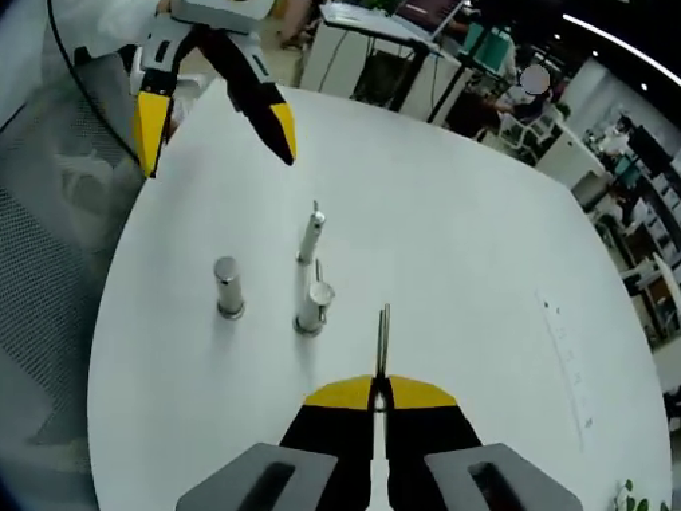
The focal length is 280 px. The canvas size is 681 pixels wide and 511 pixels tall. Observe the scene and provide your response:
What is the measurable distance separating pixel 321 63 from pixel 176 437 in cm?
215.0

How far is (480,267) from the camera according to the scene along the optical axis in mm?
367

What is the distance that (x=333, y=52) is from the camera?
1620mm

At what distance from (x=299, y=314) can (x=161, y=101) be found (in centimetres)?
19.0

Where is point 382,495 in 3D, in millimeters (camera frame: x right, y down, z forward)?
(29, 198, 172)

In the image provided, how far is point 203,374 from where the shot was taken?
0.643ft

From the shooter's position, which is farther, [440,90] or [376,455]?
[440,90]

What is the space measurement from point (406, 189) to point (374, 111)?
25.0 centimetres

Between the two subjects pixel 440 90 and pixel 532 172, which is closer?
pixel 532 172

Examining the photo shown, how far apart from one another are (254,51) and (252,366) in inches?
10.09

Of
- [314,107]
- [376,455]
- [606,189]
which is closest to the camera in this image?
[376,455]

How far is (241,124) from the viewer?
1.300 feet

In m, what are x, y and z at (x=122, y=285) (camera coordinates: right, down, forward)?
(-0.206, 0.028, 0.210)

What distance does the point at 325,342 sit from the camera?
0.245 meters

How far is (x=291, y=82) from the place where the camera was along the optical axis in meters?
2.212

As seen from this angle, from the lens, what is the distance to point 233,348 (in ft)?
0.714

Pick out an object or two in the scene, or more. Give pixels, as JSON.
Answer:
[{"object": "cotter pin", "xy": [384, 338]}]

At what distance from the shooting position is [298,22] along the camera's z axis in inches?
105.43
